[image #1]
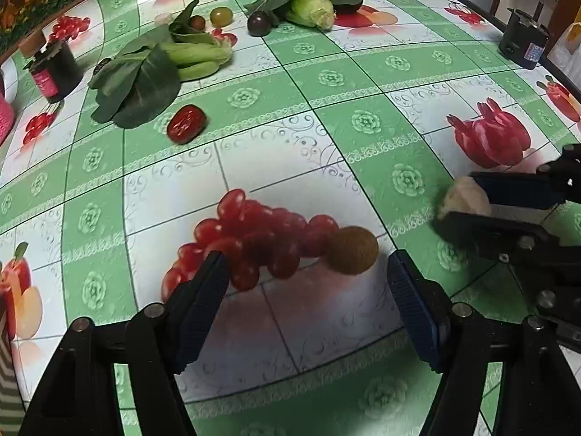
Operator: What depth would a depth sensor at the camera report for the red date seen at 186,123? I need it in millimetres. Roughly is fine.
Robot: 159
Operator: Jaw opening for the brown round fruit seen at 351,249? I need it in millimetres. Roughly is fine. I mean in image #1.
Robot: 23
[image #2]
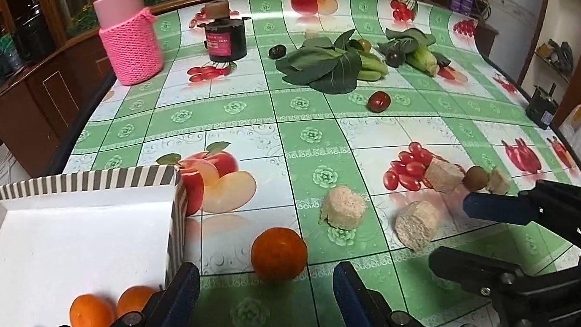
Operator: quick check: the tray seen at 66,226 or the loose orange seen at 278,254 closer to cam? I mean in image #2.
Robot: loose orange
